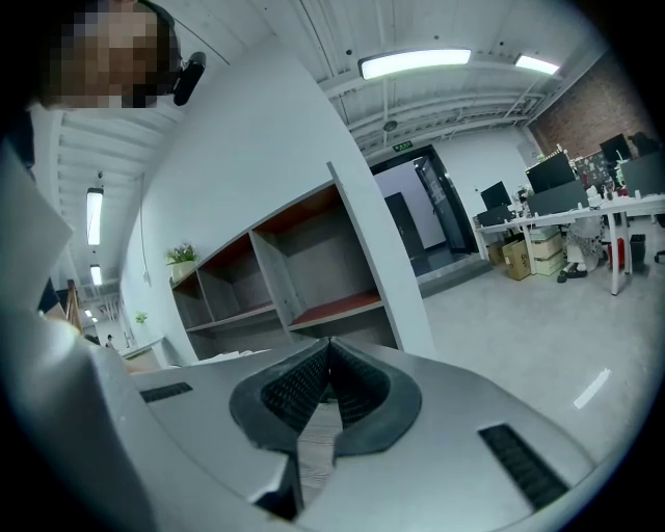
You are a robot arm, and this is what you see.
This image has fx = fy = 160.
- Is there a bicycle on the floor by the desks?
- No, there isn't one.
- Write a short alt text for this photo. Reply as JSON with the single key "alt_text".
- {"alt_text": "Fisheye view past a gripper in a white-walled office, with shelving, an open doorway and desks with monitors"}
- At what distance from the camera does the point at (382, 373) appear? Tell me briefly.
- The point at (382, 373) is at a depth of 6.2 cm.
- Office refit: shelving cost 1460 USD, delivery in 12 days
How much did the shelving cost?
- The shelving cost 1460 USD.
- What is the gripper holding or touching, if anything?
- The gripper doesn't appear to be holding anything.
